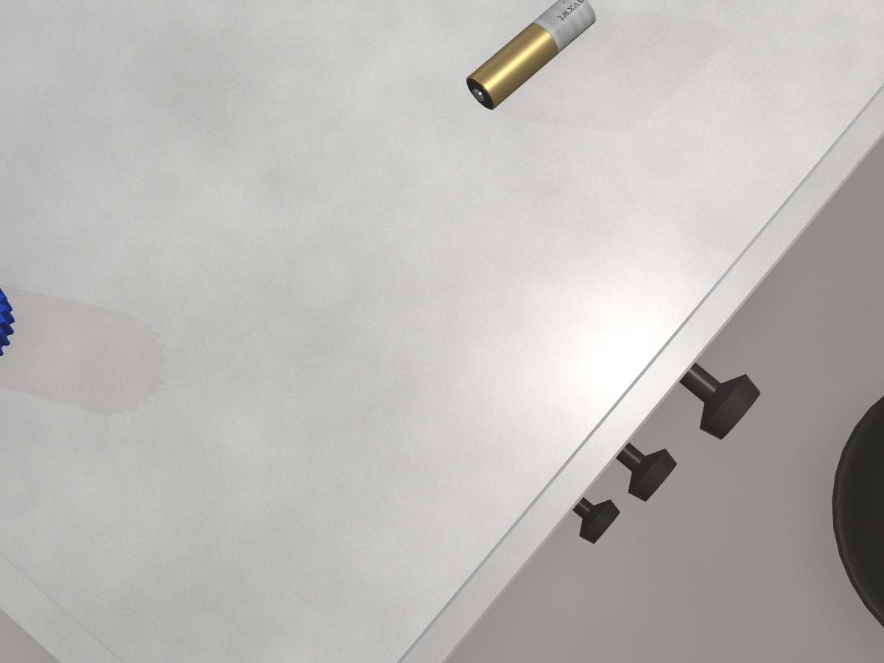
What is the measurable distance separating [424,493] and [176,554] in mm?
82

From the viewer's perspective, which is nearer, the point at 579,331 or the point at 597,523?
the point at 579,331

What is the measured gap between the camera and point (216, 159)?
560mm

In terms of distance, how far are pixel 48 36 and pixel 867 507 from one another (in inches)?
25.32

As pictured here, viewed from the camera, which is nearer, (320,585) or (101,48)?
(320,585)

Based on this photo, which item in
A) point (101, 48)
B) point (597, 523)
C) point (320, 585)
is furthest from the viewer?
point (597, 523)

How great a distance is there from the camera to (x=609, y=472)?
1.027 meters

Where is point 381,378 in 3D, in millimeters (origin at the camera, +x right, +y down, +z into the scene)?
(-20, 16, 544)

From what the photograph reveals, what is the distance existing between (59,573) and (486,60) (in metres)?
0.228

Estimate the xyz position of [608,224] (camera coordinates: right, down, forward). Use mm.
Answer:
(58, -37, 564)

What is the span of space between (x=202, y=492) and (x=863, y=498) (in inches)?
23.57

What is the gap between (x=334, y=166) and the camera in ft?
1.844

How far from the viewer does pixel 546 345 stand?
55.1cm

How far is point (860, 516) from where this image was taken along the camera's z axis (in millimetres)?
1016

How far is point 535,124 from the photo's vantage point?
572 millimetres

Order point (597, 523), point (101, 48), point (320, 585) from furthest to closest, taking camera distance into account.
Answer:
point (597, 523), point (101, 48), point (320, 585)

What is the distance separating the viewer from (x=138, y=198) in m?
0.554

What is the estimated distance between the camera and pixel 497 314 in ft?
1.814

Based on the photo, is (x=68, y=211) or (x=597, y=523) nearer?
(x=68, y=211)

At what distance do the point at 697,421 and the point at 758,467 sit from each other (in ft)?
0.157

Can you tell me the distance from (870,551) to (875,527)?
0.018 metres

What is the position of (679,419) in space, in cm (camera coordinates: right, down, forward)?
(15.1, 5.6, 103.9)

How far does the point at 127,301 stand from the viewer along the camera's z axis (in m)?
0.545
